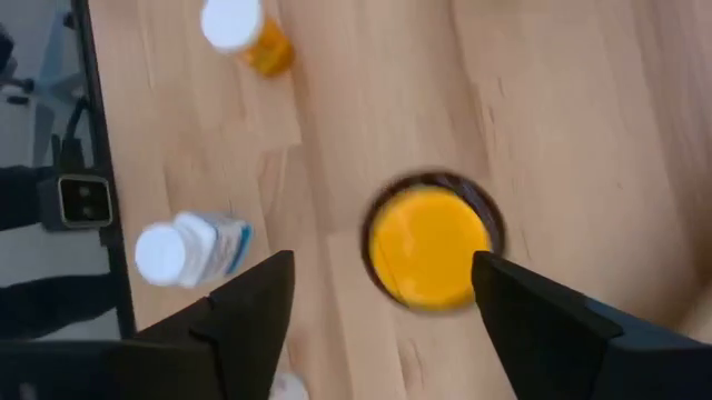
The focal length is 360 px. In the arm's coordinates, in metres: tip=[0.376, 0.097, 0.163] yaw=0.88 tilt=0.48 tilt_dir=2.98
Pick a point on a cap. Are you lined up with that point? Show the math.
Cap: at (428, 247)
Where the gripper would land: (401, 255)
Error right in the picture ≈ 0.011 m
Error up in the picture ≈ 0.004 m
Picture right, in the arm's axes = (cos(yaw), sin(yaw)) = (cos(0.88), sin(0.88)) = (0.637, 0.771)
Picture up, in the arm's axes = (-sin(yaw), cos(yaw)) = (-0.771, 0.637)
Move = error right × picture right + error up × picture up = 0.011 × (0.637, 0.771) + 0.004 × (-0.771, 0.637) = (0.004, 0.011) m
Target = tip + move = (0.376, 0.097) + (0.004, 0.011) = (0.380, 0.108) m
Length of the move = √(0.004² + 0.011²) = 0.012 m
Lined up (within 0.02 m)? 0.012 < 0.02, so yes
